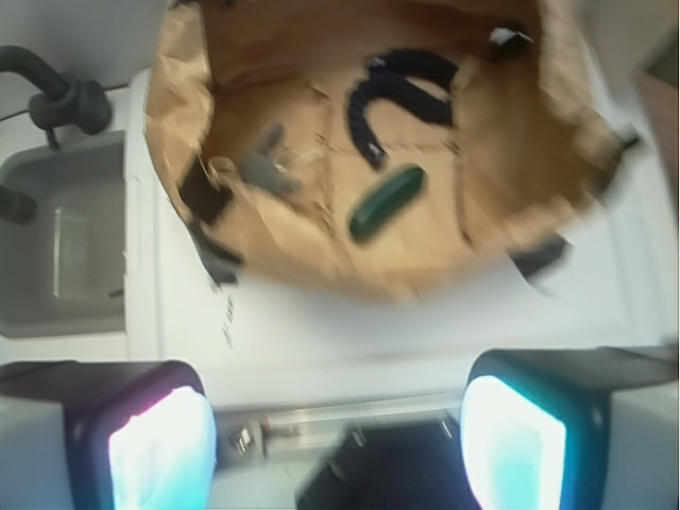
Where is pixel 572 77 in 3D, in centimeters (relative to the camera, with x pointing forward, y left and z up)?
(15.4, -11.8, 8.7)

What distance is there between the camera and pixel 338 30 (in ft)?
0.873

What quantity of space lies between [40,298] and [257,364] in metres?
0.228

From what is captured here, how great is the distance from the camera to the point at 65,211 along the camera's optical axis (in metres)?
0.324

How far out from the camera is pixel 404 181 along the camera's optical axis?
0.252 meters

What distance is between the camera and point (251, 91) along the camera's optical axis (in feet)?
0.919

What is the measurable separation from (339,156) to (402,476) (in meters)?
0.241

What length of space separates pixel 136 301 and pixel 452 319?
25.5 centimetres

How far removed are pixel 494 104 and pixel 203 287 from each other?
27.3 centimetres

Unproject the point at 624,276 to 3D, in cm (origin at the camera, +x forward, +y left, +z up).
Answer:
(25.7, -23.6, -1.3)

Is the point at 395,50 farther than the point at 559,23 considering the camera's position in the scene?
Yes

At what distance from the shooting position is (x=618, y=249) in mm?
260

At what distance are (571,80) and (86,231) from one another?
381 mm

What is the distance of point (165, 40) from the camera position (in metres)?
0.169

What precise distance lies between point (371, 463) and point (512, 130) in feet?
0.893

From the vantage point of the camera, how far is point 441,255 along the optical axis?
0.260m

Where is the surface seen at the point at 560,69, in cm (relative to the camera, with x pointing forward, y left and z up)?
(15.6, -11.4, 9.1)

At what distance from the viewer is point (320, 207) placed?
266 millimetres

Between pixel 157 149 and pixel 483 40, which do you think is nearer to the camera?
pixel 157 149

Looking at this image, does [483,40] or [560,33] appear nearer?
[560,33]

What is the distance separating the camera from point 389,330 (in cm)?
26.7
